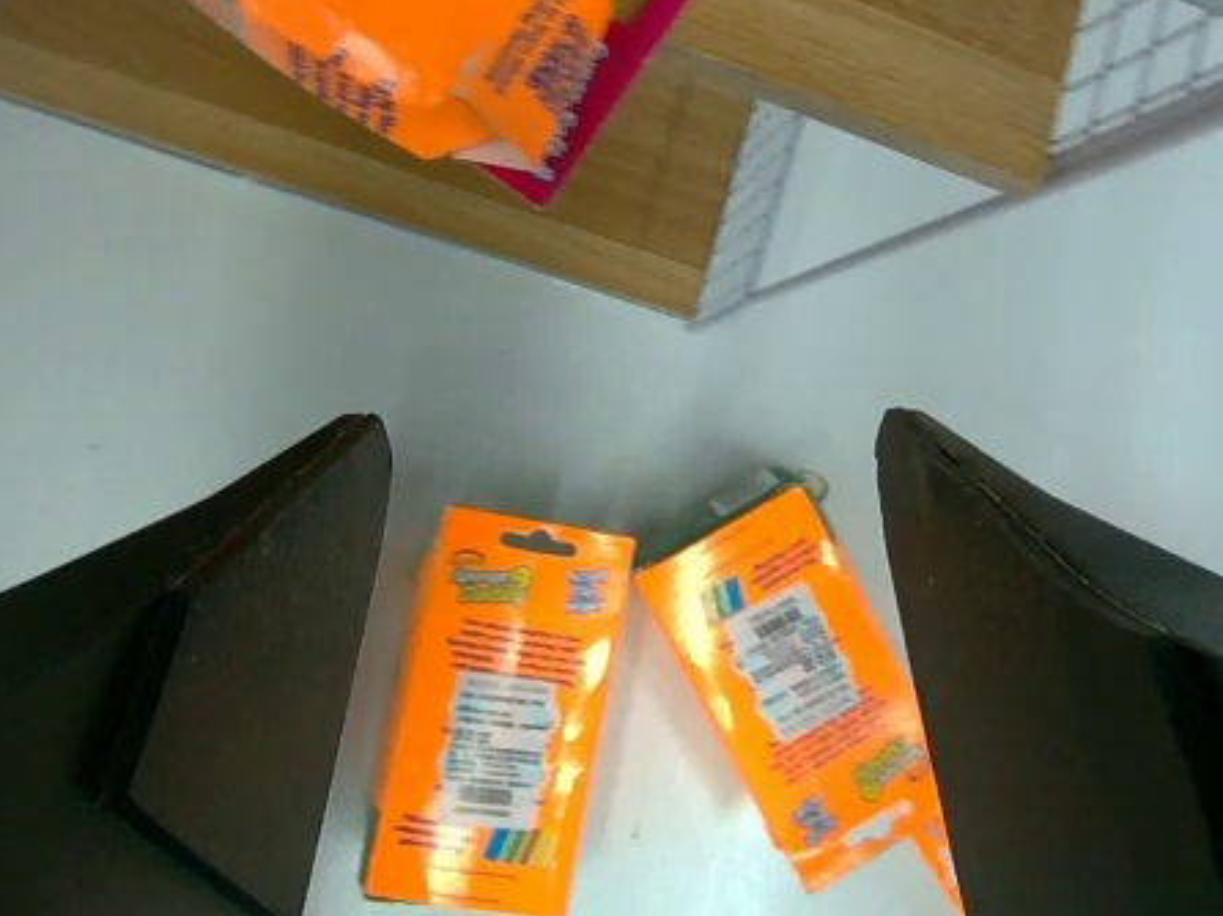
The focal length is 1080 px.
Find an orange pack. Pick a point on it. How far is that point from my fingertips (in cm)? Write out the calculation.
Where the fingertips would meet: pixel (629, 441), depth ~ 14.9 cm
Orange pack: pixel (483, 788), depth ~ 35.9 cm
Ahead = object depth - fingertip depth = 35.9 - 14.9 = 21.0 cm
Right of the fingertips ~ -4.8 cm
Down from the fingertips ~ 14.4 cm
Total distance = sqrt(ahead**2 + right**2 + down**2) = sqrt(21.0**2 + (-4.8)**2 + 14.4**2) = 25.9 cm
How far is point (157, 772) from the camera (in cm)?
8.0
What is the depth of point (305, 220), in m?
0.421
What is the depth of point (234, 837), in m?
0.095
